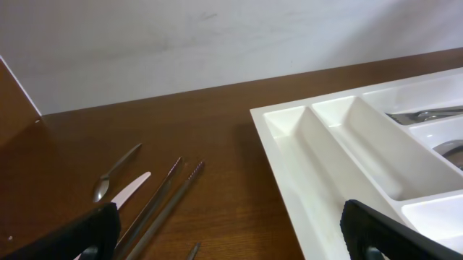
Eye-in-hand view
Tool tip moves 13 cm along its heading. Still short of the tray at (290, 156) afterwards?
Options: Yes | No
Yes
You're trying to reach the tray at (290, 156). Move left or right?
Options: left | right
right
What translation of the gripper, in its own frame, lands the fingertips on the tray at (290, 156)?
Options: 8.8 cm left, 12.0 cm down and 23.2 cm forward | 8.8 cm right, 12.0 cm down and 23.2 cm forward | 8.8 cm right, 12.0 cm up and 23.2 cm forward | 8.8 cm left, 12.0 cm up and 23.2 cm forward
8.8 cm right, 12.0 cm down and 23.2 cm forward
